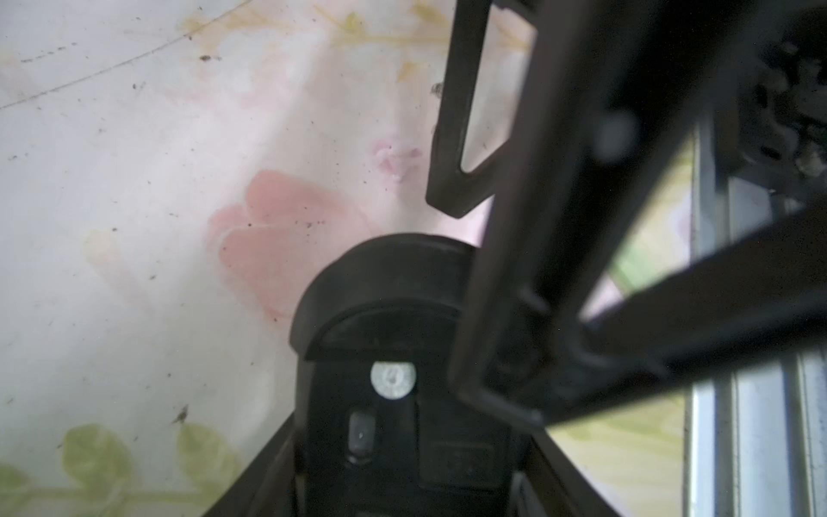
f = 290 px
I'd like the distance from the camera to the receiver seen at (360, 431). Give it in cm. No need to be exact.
7

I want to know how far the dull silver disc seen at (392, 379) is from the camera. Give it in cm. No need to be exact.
6

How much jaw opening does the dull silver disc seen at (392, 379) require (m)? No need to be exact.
0.01

